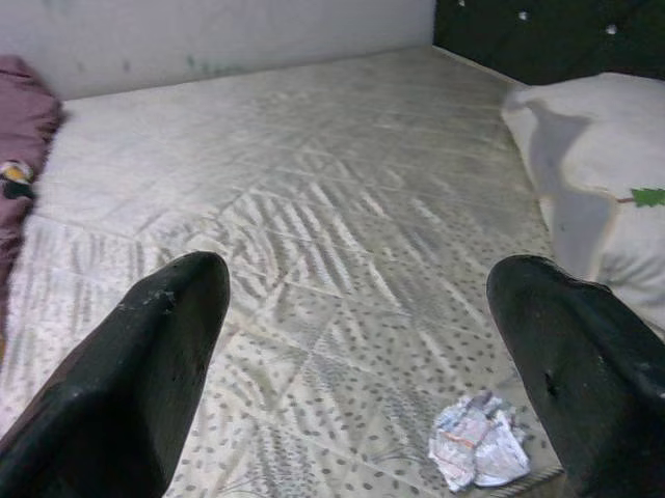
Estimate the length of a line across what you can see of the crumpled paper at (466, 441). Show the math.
Real span ~ 9.6 cm
Edge pixels: (429, 446), (525, 434)
Span in pixels = sqrt((525 - 429)**2 + (446 - 434)**2) = 97 px
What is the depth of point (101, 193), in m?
0.801
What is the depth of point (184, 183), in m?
0.818
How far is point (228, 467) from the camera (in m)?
0.401
